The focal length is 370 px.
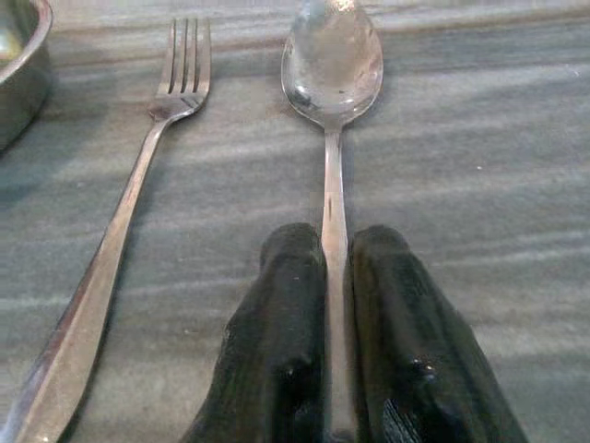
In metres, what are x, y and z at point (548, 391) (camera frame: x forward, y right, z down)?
(0.080, 0.056, 0.039)

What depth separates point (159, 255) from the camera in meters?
0.109

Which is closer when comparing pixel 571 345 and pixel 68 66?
pixel 571 345

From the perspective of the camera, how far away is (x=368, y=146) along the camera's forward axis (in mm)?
130

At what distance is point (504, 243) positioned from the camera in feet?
0.339

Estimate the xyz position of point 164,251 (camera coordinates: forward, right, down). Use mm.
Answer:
(110, -38, 11)

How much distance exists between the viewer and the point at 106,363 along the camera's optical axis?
0.091m

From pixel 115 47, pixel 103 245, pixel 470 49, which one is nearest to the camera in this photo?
pixel 103 245

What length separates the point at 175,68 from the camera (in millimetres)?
170

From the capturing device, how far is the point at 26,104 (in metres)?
0.141

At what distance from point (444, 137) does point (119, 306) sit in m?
0.117

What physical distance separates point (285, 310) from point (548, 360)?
6.4cm

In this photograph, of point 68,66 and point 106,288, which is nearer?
point 106,288

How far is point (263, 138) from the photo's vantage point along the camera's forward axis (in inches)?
5.38

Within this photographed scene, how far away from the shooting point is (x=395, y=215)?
11.2 cm

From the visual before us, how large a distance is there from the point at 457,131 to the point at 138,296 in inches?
4.62

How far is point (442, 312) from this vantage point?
0.223 ft

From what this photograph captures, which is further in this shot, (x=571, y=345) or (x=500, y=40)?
(x=500, y=40)

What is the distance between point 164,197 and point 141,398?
0.062 meters

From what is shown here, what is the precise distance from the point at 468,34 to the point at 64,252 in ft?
0.612

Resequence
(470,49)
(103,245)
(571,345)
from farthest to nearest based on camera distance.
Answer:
1. (470,49)
2. (103,245)
3. (571,345)

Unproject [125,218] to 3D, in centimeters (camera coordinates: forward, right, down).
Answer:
(11.6, -5.2, 0.1)

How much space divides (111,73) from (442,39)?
6.08 inches
